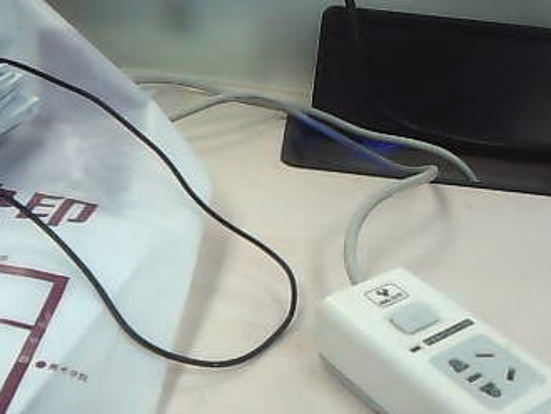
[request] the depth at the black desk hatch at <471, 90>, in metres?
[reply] ~0.603m
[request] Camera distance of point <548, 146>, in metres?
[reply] ~0.601m
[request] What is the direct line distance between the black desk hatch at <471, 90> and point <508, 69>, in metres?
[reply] ~0.033m
